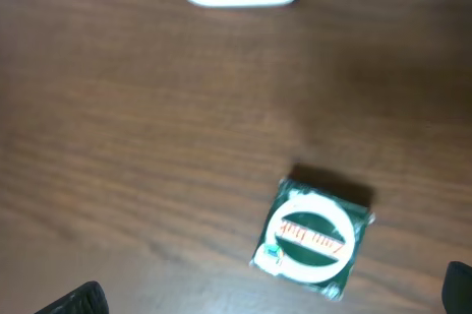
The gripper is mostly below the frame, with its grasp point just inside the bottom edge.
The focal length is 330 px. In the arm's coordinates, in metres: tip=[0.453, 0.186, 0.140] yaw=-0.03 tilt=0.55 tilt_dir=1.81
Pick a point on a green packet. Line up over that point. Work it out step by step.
Green packet: pixel (315, 224)
Going straight down, the gripper lands at: (295, 254)
Gap right in the picture ~ 0.013 m
Gap up in the picture ~ 0.019 m
Picture right, in the arm's axes = (cos(yaw), sin(yaw)) = (cos(-0.03), sin(-0.03)) = (1.000, -0.030)
Picture up, in the arm's axes = (-sin(yaw), cos(yaw)) = (0.030, 1.000)
Move = gap right * picture right + gap up * picture up = 0.013 * (1.000, -0.030) + 0.019 * (0.030, 1.000) = (0.014, 0.019) m
Target = tip + move = (0.453, 0.186) + (0.014, 0.019) = (0.467, 0.205) m
Distance to move = sqrt(0.014**2 + 0.019**2) = 0.024 m
Lined up to begin with (within 0.02 m)? 0.024 >= 0.02, so no
